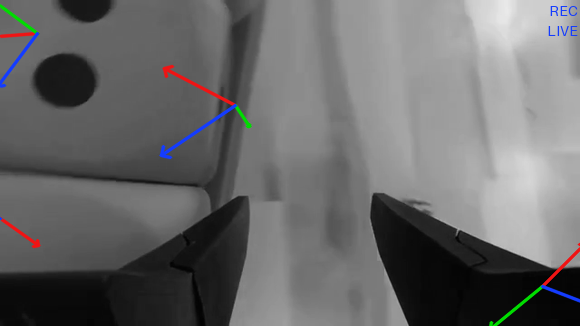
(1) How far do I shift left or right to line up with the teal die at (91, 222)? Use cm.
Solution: Left: 6.6 cm
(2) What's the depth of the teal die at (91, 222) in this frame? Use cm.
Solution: 8.2 cm
